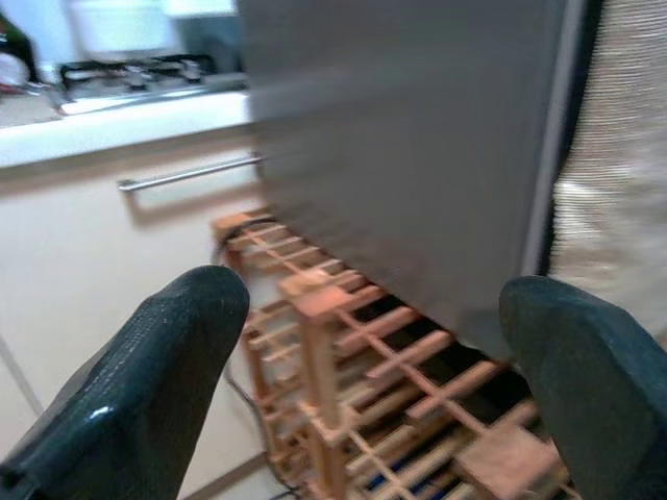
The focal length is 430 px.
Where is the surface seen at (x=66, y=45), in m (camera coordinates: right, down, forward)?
(-0.571, -0.428, 0.887)

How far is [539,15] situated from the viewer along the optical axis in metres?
0.22

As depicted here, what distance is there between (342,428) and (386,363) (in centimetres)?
19.3

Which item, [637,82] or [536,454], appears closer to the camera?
[637,82]

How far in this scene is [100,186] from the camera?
1.692ft

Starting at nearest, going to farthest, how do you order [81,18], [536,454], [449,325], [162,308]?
1. [162,308]
2. [536,454]
3. [449,325]
4. [81,18]

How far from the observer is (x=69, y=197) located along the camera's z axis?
0.50 metres

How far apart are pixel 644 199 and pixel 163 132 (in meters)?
0.50

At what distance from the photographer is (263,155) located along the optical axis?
0.58m

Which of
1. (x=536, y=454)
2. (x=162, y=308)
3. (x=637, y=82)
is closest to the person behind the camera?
(x=162, y=308)

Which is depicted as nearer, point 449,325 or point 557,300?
point 557,300

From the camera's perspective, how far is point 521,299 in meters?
0.09

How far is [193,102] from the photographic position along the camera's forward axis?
539 millimetres

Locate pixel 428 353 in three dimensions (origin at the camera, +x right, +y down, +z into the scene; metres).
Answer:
(0.078, 0.090, 0.363)

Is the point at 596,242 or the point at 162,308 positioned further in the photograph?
the point at 596,242

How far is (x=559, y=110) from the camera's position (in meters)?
0.23

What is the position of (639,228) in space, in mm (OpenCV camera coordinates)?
(172, -11, 241)

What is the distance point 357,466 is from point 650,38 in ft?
1.57

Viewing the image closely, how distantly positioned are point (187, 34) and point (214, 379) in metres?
0.95

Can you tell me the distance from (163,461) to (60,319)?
0.59 meters

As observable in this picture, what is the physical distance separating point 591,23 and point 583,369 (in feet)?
0.64

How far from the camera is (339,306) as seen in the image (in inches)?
16.54

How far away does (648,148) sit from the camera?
0.703ft
